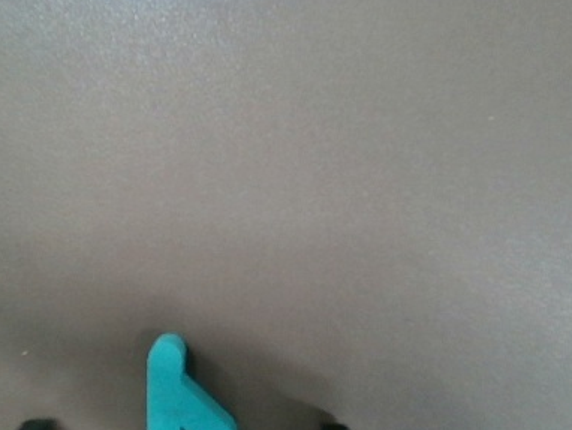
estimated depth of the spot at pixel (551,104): 0.150m.
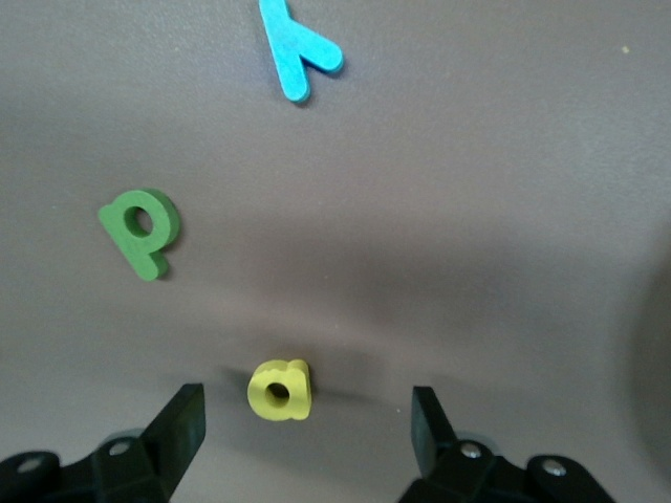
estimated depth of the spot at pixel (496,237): 0.154m.
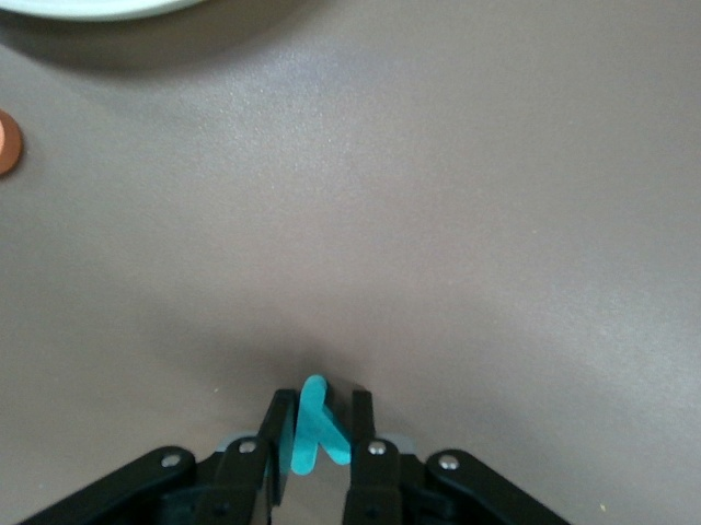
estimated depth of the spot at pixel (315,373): 0.157m.
